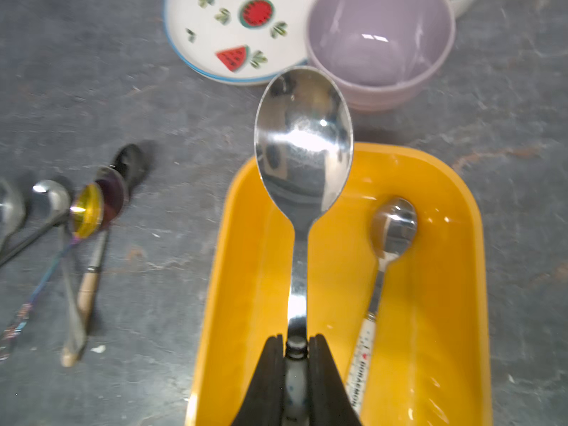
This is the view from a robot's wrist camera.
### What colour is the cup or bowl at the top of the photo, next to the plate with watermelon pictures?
Pale purple

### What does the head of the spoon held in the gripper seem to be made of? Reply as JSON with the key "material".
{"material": "metal"}

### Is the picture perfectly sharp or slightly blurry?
Slightly blurry

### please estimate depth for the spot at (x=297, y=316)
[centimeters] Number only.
9.1

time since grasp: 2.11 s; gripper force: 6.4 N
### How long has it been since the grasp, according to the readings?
2.11 s

